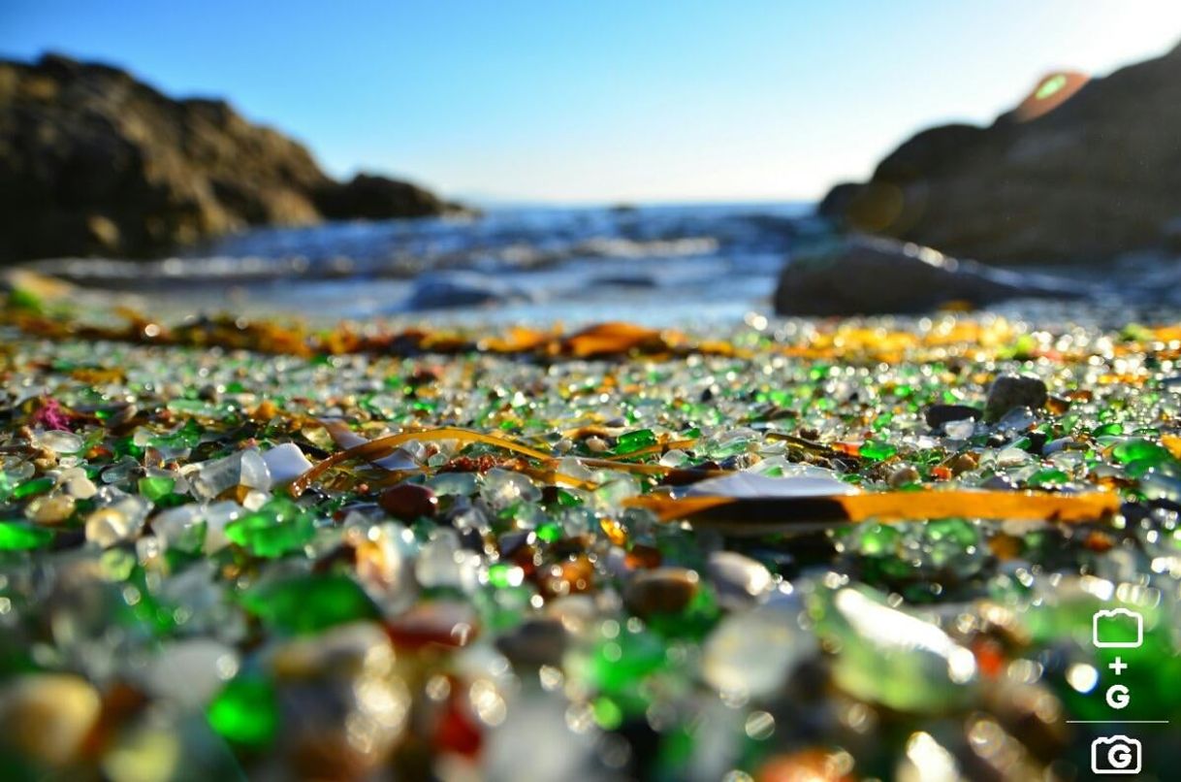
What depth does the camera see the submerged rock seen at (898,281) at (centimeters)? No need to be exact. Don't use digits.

Two hundred forty-four centimetres

